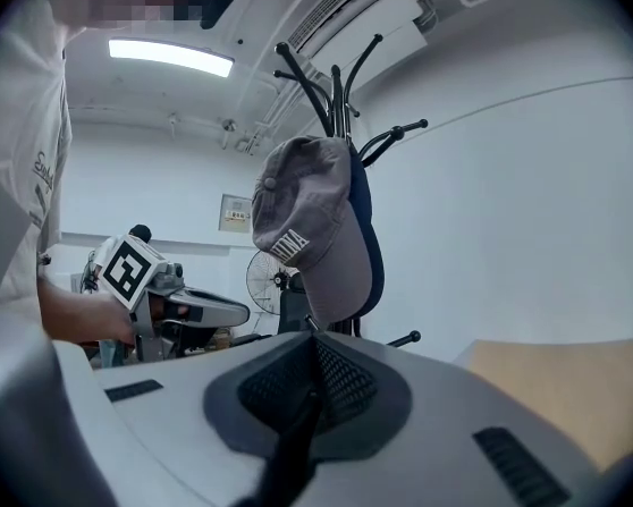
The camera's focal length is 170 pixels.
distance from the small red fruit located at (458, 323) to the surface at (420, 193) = Not in this picture
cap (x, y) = (317, 235)
